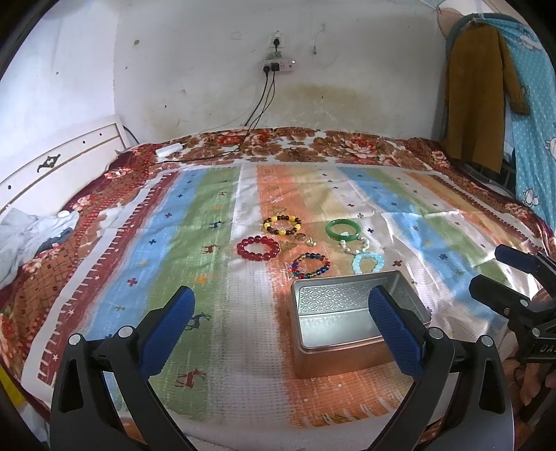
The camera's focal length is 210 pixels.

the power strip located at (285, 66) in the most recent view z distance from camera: 86 centimetres
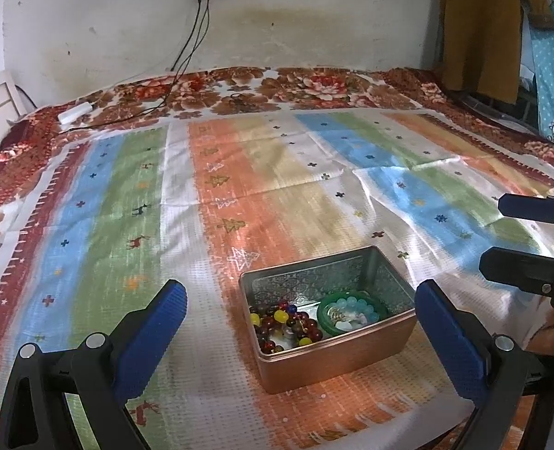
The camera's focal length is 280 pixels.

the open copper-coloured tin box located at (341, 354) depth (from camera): 20 centimetres
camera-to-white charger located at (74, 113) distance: 79 centimetres
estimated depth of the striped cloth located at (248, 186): 49 centimetres
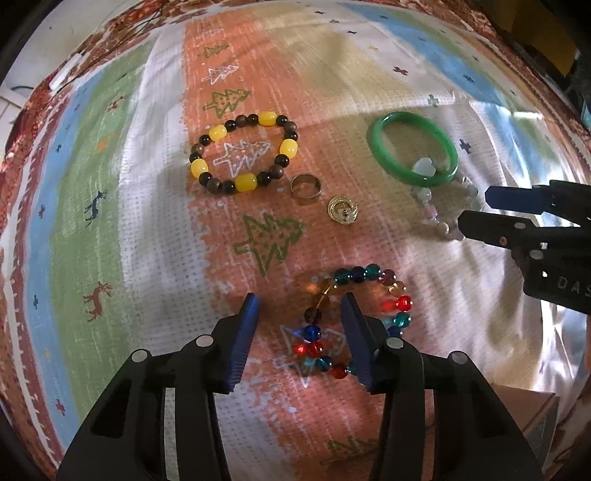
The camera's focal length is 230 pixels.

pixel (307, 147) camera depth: 15 centimetres
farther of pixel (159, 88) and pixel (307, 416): pixel (159, 88)
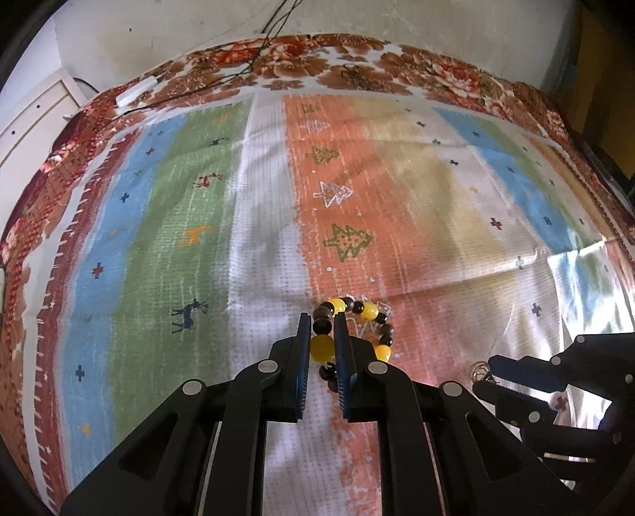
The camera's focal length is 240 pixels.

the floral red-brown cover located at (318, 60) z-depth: 49 centimetres
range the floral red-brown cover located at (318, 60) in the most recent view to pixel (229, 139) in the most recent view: 43 centimetres
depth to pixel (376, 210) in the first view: 50 centimetres
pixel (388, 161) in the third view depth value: 14 centimetres
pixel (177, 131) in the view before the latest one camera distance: 16 centimetres
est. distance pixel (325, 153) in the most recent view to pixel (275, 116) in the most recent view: 13 centimetres
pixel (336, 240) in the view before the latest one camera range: 13 centimetres
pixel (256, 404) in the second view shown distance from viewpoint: 21 centimetres
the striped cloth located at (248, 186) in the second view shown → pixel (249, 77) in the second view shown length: 72 centimetres
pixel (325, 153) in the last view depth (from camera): 28 centimetres
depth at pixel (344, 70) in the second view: 113 centimetres
